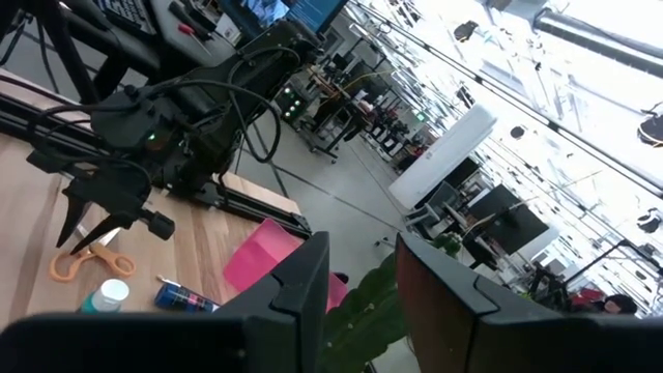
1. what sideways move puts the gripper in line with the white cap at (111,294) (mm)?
left by 236mm
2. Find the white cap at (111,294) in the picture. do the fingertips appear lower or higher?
higher
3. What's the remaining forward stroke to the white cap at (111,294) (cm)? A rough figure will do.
18cm
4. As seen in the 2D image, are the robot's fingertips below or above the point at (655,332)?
above
